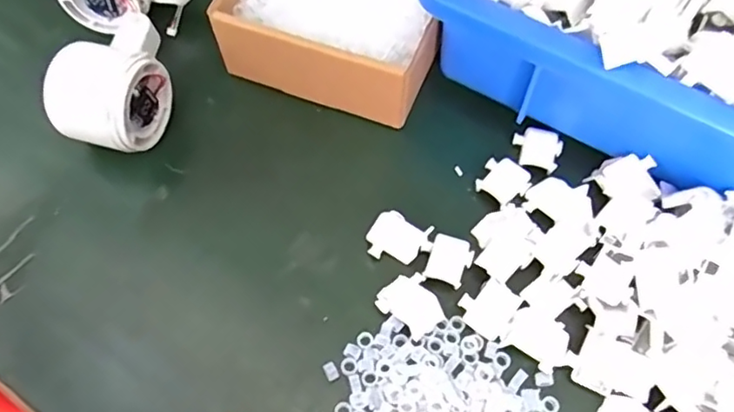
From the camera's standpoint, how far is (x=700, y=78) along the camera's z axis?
295 millimetres

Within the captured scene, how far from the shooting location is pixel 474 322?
12.31 inches

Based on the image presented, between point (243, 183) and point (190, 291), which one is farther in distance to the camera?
point (243, 183)

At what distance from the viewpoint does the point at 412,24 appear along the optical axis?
1.205 feet

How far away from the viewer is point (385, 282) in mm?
324

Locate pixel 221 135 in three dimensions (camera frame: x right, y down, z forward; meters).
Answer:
(-0.096, -0.046, 0.384)

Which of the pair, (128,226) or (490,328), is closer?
(490,328)

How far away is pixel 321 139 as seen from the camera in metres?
0.384

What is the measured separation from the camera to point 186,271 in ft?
1.088

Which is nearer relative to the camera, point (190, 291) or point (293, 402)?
point (293, 402)

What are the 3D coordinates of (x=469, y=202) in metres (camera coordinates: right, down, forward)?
(0.062, -0.002, 0.355)

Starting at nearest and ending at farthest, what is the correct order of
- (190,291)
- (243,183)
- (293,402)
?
(293,402)
(190,291)
(243,183)

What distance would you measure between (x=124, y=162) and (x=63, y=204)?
4.5 centimetres

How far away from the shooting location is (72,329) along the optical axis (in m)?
0.311

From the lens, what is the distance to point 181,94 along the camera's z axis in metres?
0.404

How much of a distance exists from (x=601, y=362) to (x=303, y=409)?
0.154m

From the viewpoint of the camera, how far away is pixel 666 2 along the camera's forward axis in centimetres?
31.8

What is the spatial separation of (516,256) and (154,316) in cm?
20.2

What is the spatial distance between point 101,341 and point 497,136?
263 millimetres

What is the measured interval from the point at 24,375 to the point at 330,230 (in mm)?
175

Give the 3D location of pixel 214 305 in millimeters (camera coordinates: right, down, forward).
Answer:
(-85, 55, 322)

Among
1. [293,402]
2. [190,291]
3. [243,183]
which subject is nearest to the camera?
[293,402]

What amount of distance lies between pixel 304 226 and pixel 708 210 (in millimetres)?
218
